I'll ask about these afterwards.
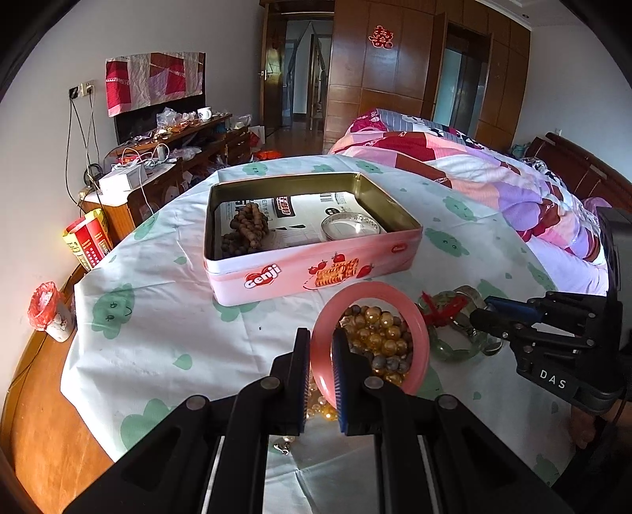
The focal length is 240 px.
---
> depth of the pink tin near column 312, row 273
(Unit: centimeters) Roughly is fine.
20 centimeters.
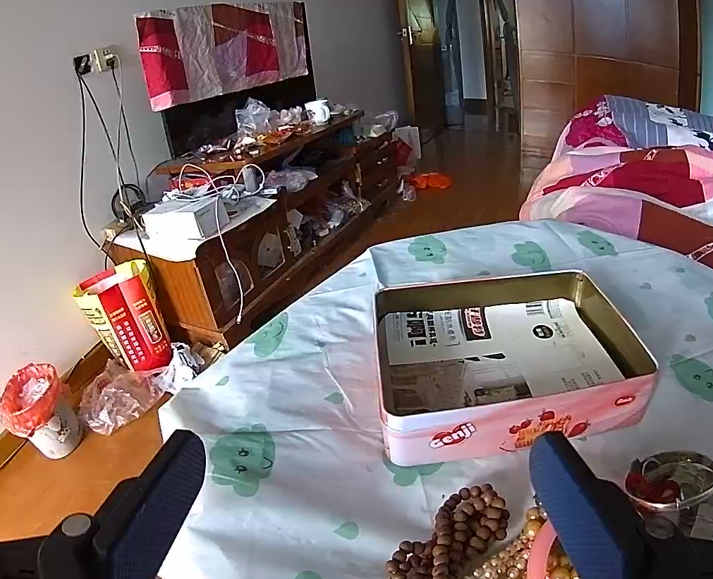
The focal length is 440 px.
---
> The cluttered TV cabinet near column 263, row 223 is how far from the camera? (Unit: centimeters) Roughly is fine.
137 centimeters.
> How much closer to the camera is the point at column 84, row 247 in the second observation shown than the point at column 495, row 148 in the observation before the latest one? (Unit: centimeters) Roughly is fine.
98 centimeters.
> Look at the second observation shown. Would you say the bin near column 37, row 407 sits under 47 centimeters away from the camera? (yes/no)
No.
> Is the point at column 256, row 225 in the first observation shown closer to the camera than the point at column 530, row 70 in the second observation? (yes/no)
Yes.
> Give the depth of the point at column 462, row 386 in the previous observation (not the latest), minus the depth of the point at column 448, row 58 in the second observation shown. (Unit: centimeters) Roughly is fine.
-378 centimeters.
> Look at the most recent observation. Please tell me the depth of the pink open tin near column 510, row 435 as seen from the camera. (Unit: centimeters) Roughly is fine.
25 centimeters.
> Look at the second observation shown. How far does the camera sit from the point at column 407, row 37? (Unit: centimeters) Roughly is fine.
288 centimeters.
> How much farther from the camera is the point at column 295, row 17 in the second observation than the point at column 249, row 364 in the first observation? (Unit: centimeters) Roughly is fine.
155 centimeters.
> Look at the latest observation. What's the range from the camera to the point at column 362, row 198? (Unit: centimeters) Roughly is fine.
197 centimeters.
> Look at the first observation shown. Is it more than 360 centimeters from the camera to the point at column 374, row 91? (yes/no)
No.
